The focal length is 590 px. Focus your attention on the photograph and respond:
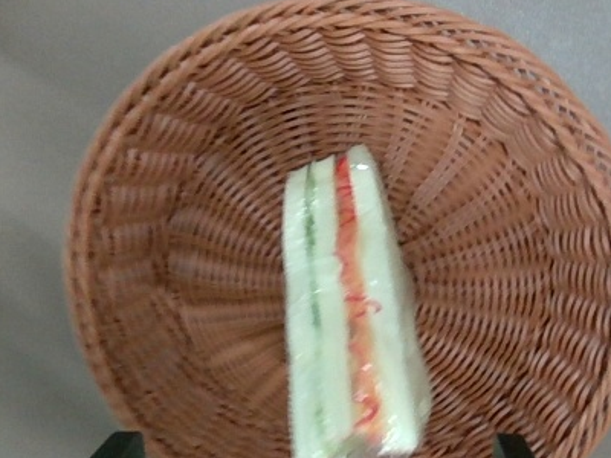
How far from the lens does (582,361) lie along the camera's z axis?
0.959 feet

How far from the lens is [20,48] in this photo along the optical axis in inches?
13.99

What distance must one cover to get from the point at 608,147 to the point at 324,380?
0.524 ft

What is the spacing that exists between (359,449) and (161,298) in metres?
0.176

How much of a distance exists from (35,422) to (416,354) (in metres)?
0.290

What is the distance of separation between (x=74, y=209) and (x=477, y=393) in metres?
0.241

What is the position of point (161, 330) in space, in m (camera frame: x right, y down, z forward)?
(-0.084, 0.061, 0.359)

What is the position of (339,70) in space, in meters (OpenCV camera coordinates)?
(0.018, -0.081, 0.307)

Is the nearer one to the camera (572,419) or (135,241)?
(572,419)

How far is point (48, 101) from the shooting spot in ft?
1.181

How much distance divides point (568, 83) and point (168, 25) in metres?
0.216

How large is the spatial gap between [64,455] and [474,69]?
0.369m

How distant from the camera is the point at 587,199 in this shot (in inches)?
10.46

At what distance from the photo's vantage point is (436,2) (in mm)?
302

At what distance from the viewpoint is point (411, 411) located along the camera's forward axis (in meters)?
0.232

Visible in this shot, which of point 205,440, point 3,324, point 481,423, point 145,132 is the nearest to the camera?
point 145,132

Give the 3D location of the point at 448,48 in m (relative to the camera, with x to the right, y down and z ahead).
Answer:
(0.062, -0.078, 0.254)

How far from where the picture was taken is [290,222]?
11.44 inches

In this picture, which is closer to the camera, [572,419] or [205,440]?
[572,419]

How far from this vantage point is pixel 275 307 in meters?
0.346

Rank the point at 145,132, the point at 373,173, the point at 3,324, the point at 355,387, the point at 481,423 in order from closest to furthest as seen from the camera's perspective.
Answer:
the point at 355,387 < the point at 373,173 < the point at 145,132 < the point at 481,423 < the point at 3,324

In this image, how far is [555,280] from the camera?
1.013 ft
